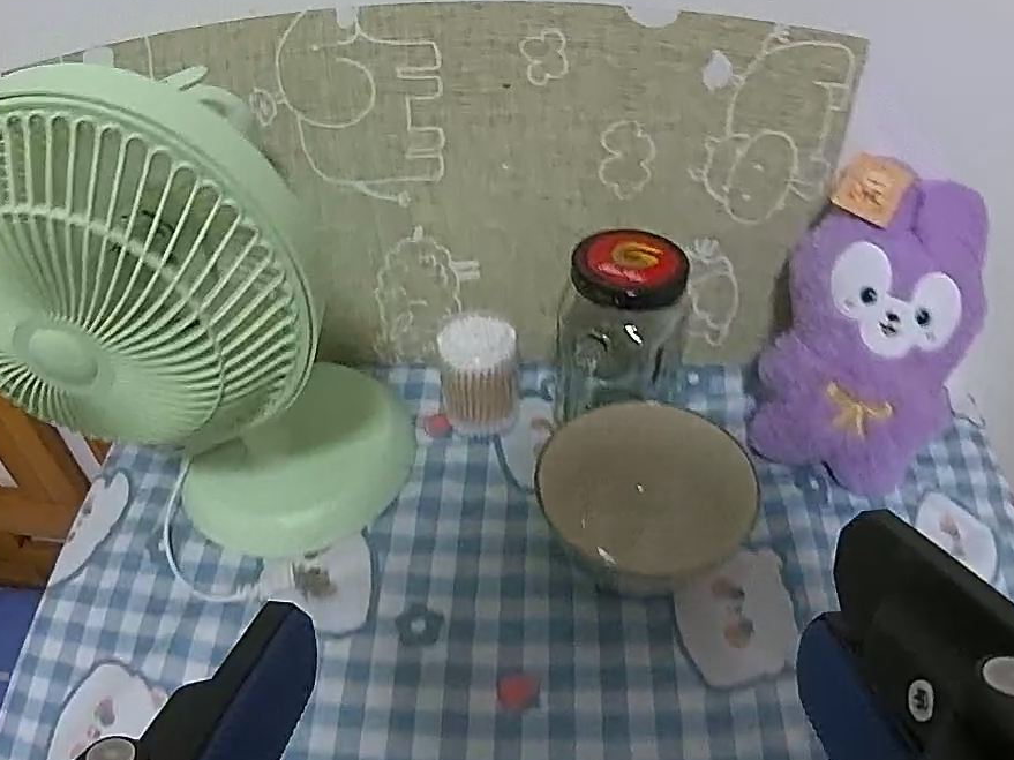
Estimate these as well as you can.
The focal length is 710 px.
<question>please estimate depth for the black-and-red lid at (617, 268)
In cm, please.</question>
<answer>40.8 cm.</answer>
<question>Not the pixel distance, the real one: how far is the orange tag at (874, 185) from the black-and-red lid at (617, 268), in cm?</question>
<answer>18.0 cm.</answer>
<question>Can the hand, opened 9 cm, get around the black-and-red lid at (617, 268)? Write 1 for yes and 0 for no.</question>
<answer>1</answer>
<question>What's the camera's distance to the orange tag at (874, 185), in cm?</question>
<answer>40.4 cm.</answer>
